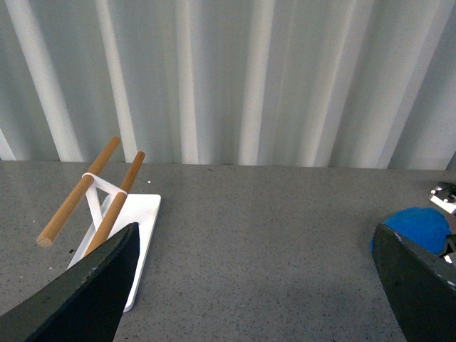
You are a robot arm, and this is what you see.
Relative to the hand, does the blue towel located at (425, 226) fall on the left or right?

right

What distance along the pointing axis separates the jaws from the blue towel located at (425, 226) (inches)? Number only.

9.0

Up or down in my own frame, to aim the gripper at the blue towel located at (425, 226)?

down

